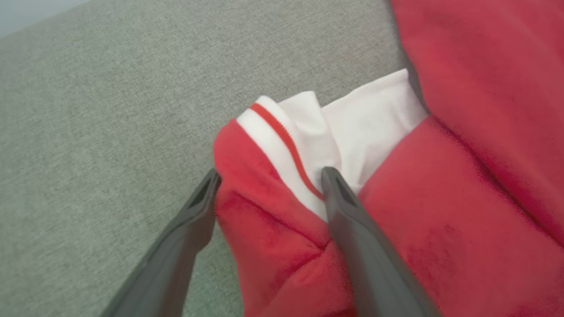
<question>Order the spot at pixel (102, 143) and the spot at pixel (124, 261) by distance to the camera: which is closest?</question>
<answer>spot at pixel (124, 261)</answer>
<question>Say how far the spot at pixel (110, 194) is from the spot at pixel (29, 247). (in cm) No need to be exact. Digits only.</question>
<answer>4</answer>
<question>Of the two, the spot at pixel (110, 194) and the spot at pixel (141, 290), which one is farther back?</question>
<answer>spot at pixel (110, 194)</answer>
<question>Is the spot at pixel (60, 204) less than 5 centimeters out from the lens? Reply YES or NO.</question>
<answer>NO.</answer>
